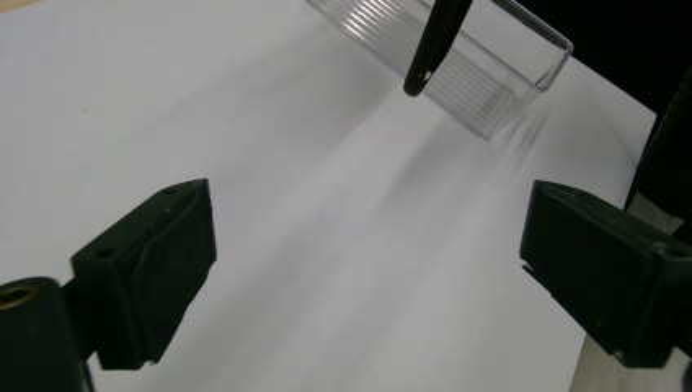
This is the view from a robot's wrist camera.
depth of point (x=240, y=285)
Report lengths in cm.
About 22.4 centimetres.
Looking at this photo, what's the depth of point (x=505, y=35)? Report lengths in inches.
About 13.6 inches.
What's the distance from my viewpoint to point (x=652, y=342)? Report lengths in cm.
About 6.6 centimetres.
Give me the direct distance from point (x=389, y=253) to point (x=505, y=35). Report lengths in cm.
About 24.9 centimetres.
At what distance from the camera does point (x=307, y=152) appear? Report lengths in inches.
About 11.2 inches.
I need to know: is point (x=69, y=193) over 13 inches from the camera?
Nope.
